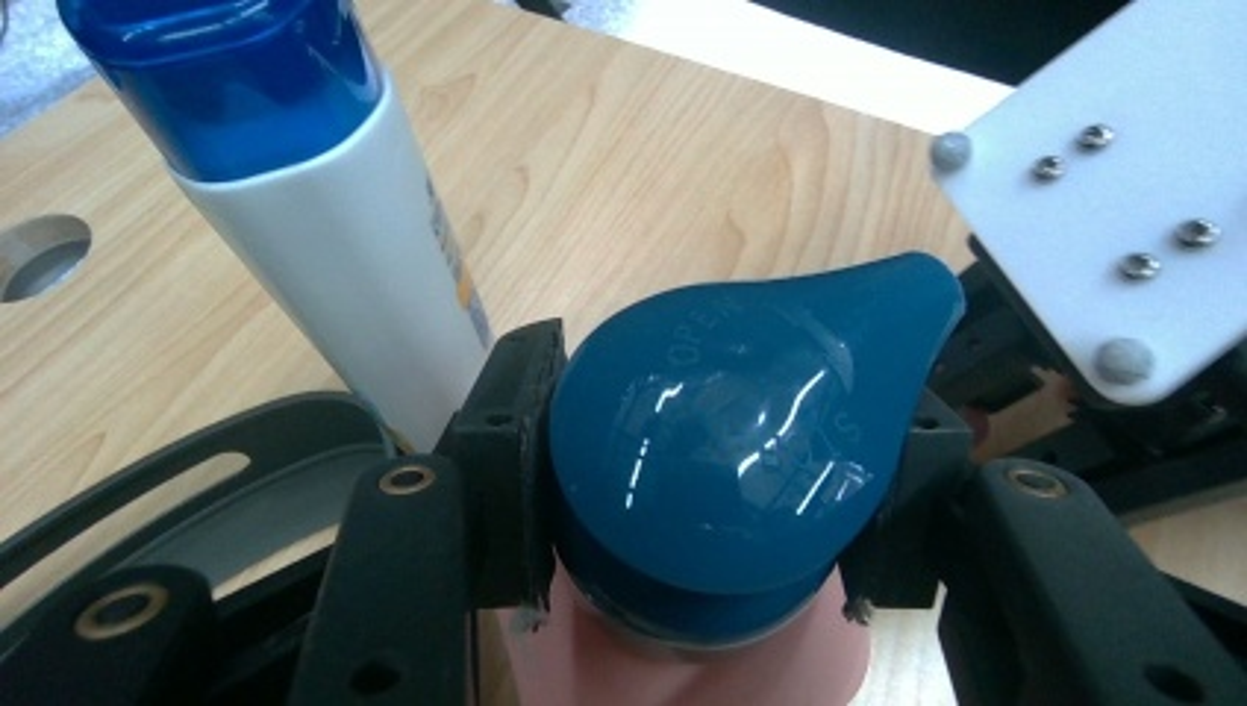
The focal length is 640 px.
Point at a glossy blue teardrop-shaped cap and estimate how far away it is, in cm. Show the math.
Location: (739, 389)
Edges: (557, 487), (904, 435)
Size in pixels = √((904 − 557)² + (487 − 435)²) = 351 px
Physical size ≈ 4.3 cm
Depth = focal length × physical size ÷ size in pixels = 640 × 4.3 ÷ 351 = 7.8 cm
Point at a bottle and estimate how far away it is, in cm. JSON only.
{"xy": [248, 80], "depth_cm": 8.0}
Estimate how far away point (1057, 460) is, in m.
0.140
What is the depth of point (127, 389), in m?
0.240
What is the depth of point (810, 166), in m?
0.288
